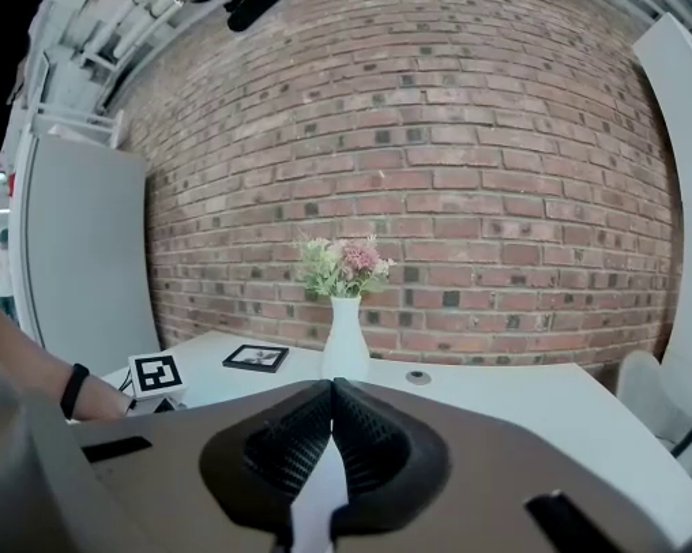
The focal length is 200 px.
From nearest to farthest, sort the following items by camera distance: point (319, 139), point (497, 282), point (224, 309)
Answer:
point (497, 282) → point (319, 139) → point (224, 309)

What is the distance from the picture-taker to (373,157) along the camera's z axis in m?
0.50

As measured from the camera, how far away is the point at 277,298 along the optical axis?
62.8 cm

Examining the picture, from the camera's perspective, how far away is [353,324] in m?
0.40

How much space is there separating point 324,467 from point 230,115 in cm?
102.9

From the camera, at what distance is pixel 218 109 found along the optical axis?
590mm

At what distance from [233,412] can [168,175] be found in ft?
3.68

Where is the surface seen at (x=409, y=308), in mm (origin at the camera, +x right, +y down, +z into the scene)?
(166, 84, 531)

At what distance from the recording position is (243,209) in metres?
0.61

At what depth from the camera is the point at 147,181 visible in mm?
749

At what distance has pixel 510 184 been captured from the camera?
42.9 cm

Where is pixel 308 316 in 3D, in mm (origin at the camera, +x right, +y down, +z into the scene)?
(-112, 121, 607)

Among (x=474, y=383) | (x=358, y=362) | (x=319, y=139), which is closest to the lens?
(x=358, y=362)

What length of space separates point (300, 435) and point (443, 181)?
564mm

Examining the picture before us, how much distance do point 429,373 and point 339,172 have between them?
0.58 meters

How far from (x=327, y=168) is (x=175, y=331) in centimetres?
102.7

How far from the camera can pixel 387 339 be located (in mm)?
556

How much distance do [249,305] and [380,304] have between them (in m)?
0.44

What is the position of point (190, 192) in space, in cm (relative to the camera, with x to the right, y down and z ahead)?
(-62.6, -34.2, 67.2)

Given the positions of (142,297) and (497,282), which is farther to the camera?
(142,297)

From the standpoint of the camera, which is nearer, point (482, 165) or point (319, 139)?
point (482, 165)

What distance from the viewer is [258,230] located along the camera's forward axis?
0.61 metres

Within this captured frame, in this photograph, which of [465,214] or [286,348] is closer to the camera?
[465,214]
